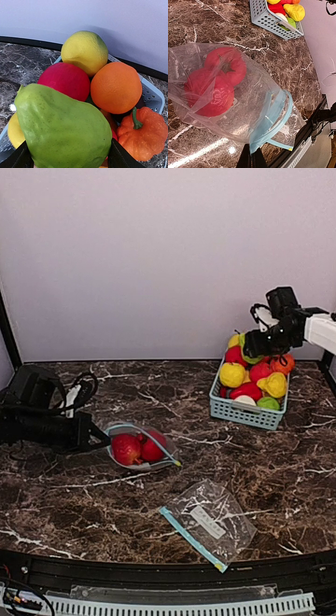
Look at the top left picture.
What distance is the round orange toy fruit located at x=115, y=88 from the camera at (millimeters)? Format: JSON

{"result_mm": 139}

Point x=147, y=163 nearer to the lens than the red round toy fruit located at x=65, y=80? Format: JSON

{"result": false}

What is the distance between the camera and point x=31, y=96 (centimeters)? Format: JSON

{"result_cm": 6.5}

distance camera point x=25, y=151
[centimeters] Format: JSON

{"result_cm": 6.8}

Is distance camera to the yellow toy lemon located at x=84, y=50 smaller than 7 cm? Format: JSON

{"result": false}

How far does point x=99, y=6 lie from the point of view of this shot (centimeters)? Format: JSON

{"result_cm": 18.9}

